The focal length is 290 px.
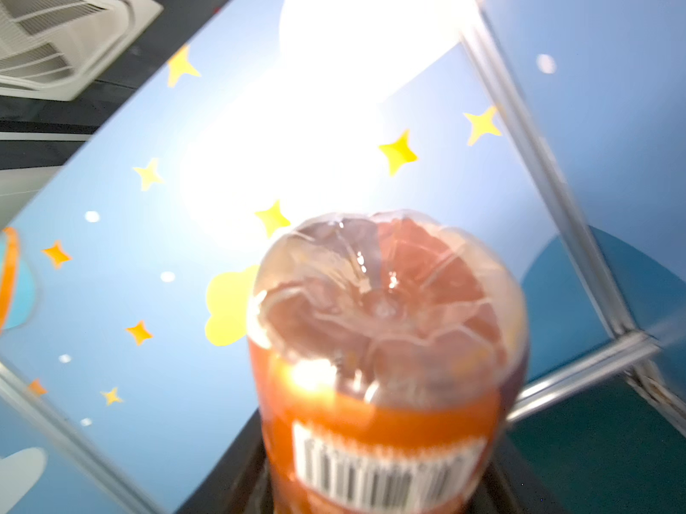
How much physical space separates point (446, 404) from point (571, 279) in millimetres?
600

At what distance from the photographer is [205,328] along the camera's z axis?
0.63m

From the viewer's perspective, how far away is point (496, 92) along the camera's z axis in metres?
0.41

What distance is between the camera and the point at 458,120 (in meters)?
0.45

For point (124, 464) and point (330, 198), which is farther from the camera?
point (124, 464)

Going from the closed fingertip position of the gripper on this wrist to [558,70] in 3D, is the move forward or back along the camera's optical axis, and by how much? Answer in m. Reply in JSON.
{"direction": "forward", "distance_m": 0.210}

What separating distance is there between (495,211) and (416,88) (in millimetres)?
238

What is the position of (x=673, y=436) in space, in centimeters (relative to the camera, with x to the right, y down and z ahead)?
(52.2, 26.6, 44.6)

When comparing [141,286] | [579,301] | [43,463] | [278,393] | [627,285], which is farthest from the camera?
[43,463]

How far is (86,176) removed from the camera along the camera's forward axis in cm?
54.2

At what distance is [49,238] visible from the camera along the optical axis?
59.4 centimetres

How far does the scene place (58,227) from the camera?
1.914ft

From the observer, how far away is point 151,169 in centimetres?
52.5

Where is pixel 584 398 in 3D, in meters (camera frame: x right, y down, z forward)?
(0.476, 0.260, 0.560)

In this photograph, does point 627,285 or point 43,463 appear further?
point 43,463

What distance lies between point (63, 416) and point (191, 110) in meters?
0.76

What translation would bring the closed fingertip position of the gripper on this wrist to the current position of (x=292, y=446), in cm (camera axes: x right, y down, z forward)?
(-1.5, -0.7, -3.4)

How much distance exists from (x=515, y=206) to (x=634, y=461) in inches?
16.63

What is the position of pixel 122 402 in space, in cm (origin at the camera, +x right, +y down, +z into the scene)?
(-50.7, 31.2, 72.3)

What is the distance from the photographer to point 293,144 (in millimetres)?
486

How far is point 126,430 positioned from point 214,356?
0.32 m

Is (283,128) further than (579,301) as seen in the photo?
No

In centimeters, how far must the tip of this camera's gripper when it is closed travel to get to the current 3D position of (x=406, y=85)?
46.1

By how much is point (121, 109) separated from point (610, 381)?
1.01m

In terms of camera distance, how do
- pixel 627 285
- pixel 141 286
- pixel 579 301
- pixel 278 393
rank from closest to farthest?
pixel 278 393 → pixel 627 285 → pixel 579 301 → pixel 141 286

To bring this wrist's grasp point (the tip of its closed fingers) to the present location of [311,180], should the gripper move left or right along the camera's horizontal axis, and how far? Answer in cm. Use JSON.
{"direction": "left", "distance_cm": 5.8}

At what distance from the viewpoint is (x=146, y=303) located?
2.046 ft
